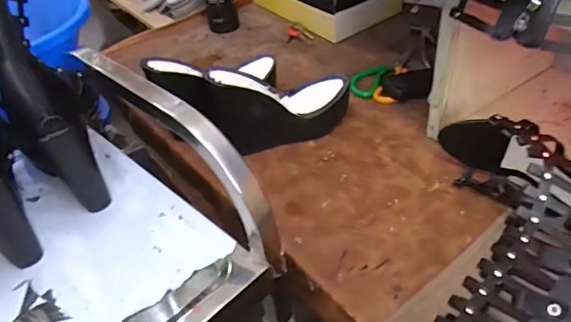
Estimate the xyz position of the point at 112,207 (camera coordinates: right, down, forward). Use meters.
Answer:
(-0.220, 0.059, 0.616)

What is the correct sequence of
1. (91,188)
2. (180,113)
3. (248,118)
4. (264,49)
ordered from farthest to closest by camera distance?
1. (264,49)
2. (248,118)
3. (91,188)
4. (180,113)

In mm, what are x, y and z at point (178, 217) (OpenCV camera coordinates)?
(-131, 69, 588)

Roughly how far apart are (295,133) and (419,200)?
0.211 meters

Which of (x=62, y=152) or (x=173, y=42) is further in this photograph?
(x=173, y=42)

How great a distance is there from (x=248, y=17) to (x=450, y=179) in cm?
63.6

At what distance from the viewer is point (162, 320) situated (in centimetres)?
49.2

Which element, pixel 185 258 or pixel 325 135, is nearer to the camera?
pixel 185 258

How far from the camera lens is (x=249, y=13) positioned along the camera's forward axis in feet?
3.605

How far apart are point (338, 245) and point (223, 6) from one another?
63.3 centimetres

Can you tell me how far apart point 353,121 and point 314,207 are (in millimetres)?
196

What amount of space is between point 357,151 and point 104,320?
40.4cm

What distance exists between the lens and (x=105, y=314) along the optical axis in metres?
0.504

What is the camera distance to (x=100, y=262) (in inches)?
21.89

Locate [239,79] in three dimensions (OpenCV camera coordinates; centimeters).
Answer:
(-6.5, -11.5, 67.9)

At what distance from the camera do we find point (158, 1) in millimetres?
1187

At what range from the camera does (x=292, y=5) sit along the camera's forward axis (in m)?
1.035

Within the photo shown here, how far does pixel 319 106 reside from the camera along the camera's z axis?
728 millimetres

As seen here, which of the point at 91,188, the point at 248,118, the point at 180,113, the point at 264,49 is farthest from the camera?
the point at 264,49

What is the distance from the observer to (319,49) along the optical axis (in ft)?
3.137

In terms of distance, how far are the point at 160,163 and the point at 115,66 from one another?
0.304 m

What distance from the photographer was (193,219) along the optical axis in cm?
58.5

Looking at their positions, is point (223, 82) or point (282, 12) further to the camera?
point (282, 12)
